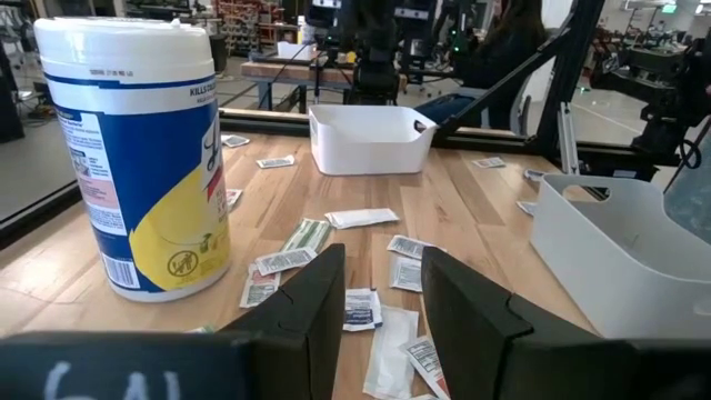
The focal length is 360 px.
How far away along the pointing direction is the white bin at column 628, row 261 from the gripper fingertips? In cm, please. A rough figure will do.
roughly 14cm
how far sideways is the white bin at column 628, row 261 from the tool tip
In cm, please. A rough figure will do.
right 19cm
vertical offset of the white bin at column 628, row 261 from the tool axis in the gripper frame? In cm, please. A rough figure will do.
down 8cm
